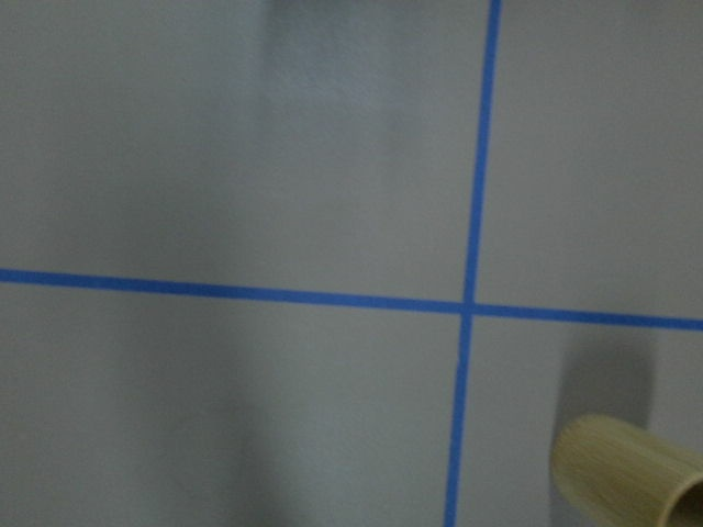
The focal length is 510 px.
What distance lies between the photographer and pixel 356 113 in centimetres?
41.2

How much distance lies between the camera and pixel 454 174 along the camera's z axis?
41.9 cm

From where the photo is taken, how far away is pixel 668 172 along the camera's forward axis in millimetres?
438

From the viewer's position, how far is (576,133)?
43.0 cm

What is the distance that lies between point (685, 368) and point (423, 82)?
0.332 m

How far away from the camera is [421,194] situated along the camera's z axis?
0.416m

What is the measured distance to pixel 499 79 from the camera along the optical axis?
16.71 inches

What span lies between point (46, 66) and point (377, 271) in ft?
0.986

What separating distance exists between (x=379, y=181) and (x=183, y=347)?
0.665 feet

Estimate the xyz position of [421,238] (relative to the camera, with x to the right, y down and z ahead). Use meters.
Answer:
(0.056, -0.019, 0.415)

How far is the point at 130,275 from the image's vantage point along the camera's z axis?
0.392m

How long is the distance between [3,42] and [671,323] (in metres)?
0.586

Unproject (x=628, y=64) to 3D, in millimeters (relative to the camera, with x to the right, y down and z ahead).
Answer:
(238, -170, 436)

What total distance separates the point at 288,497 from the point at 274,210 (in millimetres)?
228

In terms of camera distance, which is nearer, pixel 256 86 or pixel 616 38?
pixel 256 86

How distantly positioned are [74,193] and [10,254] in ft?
0.214

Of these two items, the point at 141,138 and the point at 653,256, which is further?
the point at 653,256

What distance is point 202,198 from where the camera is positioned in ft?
1.306

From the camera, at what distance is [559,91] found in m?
0.429

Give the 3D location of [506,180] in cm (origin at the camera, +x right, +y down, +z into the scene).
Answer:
(12.8, -6.8, 42.3)
